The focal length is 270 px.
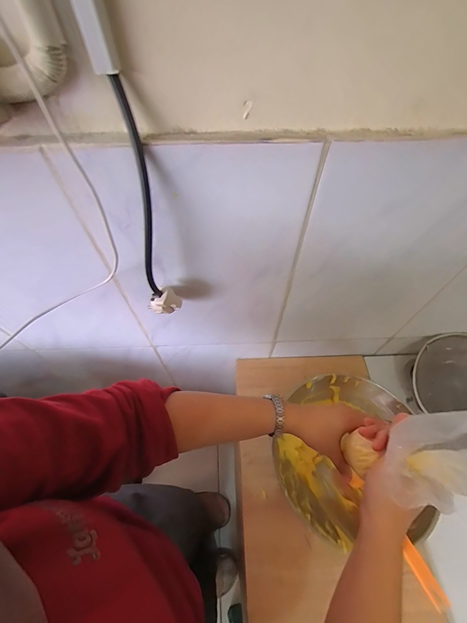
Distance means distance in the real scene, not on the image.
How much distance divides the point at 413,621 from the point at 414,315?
18.44 inches

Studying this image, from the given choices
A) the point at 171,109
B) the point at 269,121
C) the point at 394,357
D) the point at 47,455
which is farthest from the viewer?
the point at 394,357

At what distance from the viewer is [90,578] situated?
0.627 ft

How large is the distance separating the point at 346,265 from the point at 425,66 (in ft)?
0.688

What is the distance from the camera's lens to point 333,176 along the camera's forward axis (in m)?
0.272

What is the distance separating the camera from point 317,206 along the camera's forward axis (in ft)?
0.982

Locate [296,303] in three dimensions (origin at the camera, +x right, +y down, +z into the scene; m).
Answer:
(0.104, -0.014, 0.454)

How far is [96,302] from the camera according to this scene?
443 millimetres

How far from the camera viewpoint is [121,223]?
12.14 inches

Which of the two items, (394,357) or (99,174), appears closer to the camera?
(99,174)

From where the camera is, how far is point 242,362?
0.630 m

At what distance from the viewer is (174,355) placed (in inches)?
24.75

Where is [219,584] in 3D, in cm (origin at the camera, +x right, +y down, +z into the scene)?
(-4.8, 90.6, 90.8)

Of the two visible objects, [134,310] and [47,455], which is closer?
[47,455]

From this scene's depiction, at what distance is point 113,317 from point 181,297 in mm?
149

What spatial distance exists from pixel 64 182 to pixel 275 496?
57.2 centimetres

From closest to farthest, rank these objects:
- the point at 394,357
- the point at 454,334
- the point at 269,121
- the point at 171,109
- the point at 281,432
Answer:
the point at 269,121 → the point at 171,109 → the point at 281,432 → the point at 454,334 → the point at 394,357

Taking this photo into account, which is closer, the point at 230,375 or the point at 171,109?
the point at 171,109

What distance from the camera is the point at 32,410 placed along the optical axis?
0.768 ft

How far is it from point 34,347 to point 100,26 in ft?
1.869

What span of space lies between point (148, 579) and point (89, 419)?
140 mm

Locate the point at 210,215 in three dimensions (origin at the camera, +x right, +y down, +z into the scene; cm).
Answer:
(-2.7, -11.4, 32.5)

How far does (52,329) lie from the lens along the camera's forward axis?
507mm
